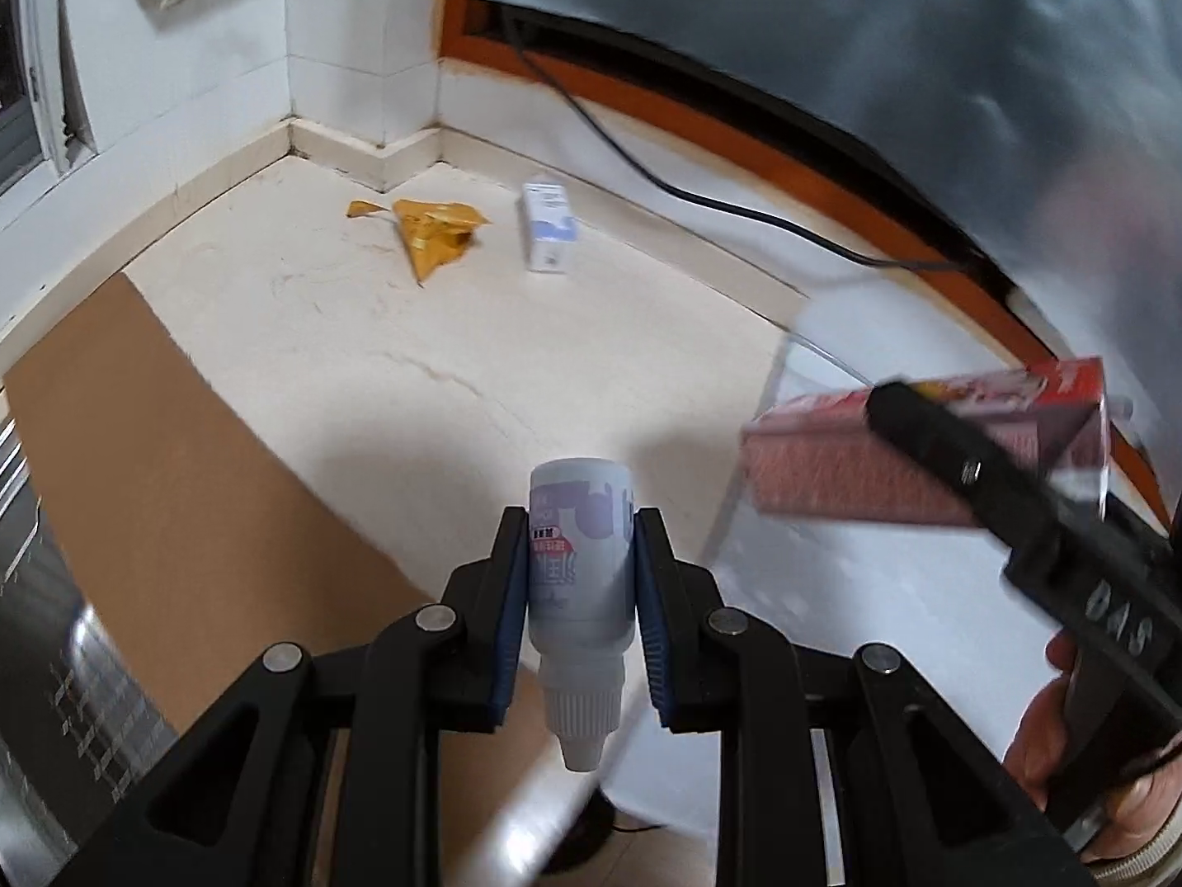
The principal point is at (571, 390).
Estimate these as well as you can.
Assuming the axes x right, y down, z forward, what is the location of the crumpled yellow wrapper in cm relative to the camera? (-11.1, -12.8, 37.1)
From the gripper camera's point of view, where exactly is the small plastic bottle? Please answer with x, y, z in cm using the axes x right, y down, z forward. (0.1, 3.8, 10.2)
